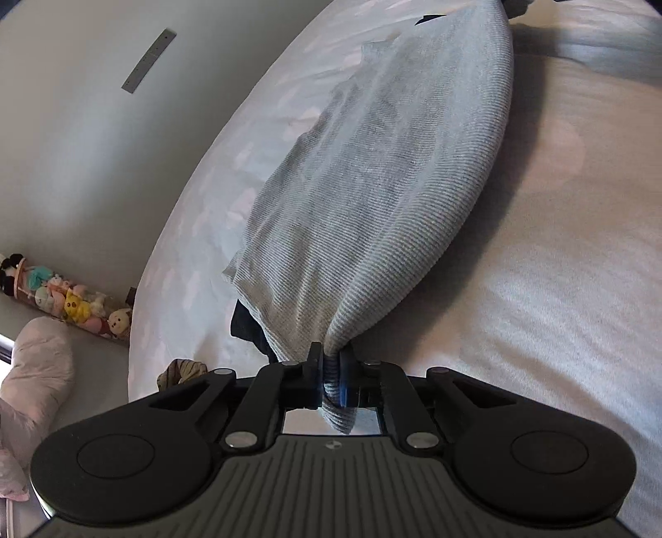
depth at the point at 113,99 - 1.192 metres
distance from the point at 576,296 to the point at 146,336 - 0.760 metres
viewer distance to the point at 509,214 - 0.153 metres
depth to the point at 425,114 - 0.199 metres
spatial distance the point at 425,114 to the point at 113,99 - 1.867 metres
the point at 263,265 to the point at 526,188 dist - 0.217 metres
